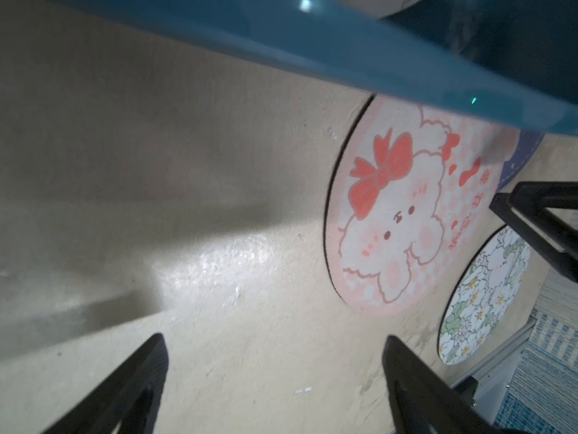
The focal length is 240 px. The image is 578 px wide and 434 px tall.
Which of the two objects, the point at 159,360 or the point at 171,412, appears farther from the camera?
the point at 171,412

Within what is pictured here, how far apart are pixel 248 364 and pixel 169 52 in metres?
0.146

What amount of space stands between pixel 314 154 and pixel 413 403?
0.100 m

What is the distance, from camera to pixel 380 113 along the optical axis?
129mm

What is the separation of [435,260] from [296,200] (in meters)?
0.151

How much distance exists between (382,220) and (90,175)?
14.9 cm

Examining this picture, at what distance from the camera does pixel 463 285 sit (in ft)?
0.805

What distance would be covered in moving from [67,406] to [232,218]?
99 mm

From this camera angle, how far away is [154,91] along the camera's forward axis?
8.1cm

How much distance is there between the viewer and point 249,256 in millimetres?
119

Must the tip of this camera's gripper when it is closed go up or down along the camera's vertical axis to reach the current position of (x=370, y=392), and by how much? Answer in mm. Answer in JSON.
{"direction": "down", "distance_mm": 99}

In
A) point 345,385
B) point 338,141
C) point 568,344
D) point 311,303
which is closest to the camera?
point 338,141

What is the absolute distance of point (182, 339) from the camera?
116mm

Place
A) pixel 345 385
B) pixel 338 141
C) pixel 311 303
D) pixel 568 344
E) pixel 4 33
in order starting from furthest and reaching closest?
1. pixel 568 344
2. pixel 345 385
3. pixel 311 303
4. pixel 338 141
5. pixel 4 33

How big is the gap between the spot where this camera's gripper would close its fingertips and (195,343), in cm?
5.2

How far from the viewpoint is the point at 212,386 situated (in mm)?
134

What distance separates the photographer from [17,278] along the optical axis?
0.080 metres

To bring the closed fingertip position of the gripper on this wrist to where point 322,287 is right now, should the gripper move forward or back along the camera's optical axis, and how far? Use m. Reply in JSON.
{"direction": "forward", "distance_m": 0.054}

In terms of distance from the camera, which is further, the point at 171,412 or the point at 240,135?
the point at 171,412

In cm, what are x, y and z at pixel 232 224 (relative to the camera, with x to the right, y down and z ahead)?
(-2.6, 0.3, 11.0)

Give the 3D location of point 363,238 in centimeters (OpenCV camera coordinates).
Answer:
(4.7, 1.3, 15.4)

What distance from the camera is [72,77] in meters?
0.071

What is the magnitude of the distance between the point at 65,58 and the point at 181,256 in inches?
2.79

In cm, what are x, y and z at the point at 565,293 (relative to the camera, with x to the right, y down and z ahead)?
(46.3, 11.9, 41.3)

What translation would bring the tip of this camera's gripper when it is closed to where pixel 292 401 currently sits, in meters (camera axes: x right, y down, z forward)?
(0.004, 0.073, 0.077)

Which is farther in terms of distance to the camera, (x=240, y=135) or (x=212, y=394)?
(x=212, y=394)

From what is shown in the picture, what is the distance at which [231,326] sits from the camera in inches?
5.01
